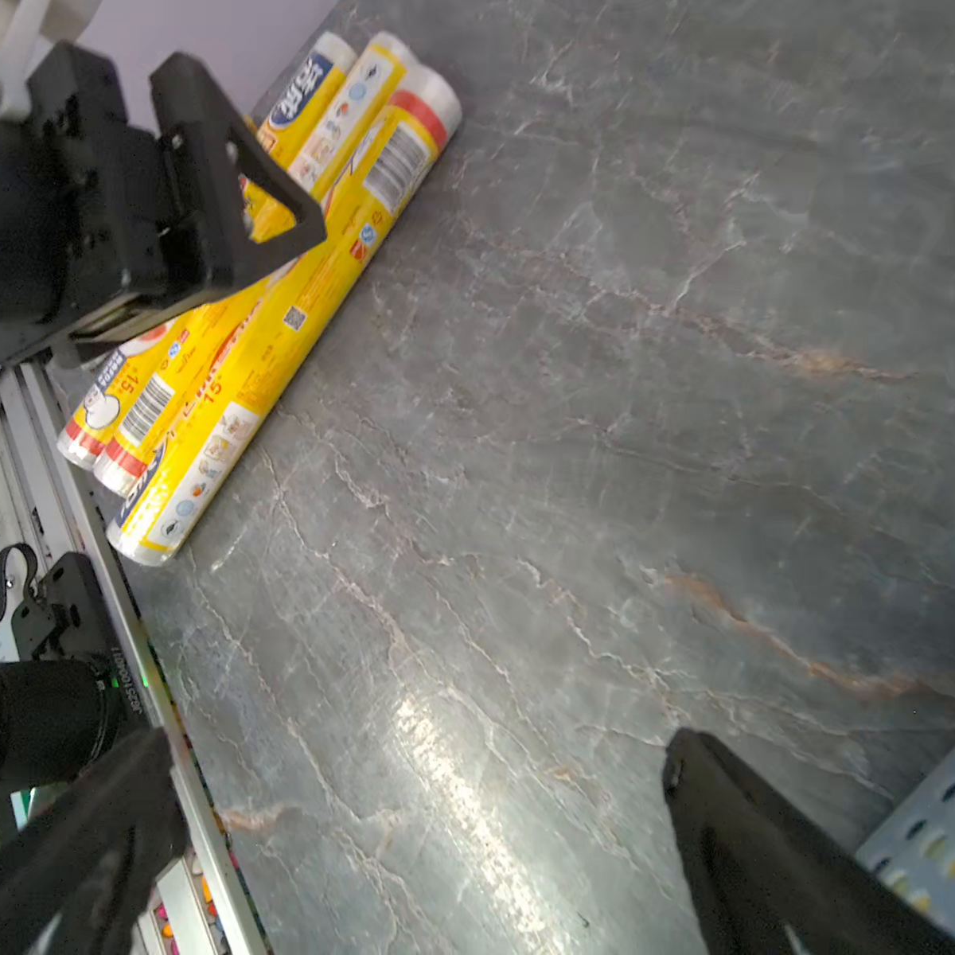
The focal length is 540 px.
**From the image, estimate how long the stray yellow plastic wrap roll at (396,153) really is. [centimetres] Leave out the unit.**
30.5

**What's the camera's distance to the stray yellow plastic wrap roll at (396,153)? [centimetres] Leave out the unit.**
29.9

